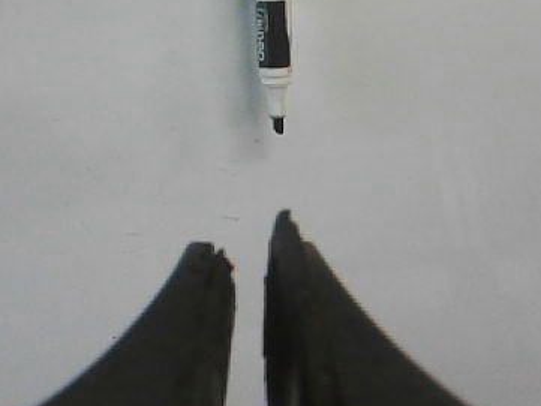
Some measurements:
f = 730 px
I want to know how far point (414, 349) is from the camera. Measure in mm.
~395 millimetres.
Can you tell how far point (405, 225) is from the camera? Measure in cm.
~36.8 centimetres.
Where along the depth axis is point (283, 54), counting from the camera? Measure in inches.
~12.0 inches.
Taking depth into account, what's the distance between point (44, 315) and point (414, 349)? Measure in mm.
~189 millimetres.
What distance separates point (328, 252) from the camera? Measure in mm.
~369 millimetres.
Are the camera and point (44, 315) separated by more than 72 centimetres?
No.
